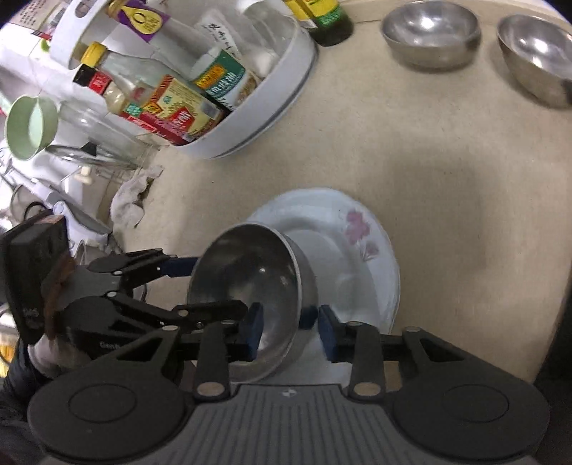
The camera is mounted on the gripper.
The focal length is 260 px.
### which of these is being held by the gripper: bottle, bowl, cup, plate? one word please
bowl

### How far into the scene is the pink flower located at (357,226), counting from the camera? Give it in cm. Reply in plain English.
As far as I can tell, the pink flower located at (357,226) is 18.1 centimetres from the camera.

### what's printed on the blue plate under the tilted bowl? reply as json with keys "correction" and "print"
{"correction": "the plate is white, not blue", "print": "pinkish flowers"}

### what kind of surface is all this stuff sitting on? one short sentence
it's sitting on a plain beige countertop.

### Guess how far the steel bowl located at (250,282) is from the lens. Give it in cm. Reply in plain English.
From where the picture was taken, the steel bowl located at (250,282) is about 19.3 centimetres away.

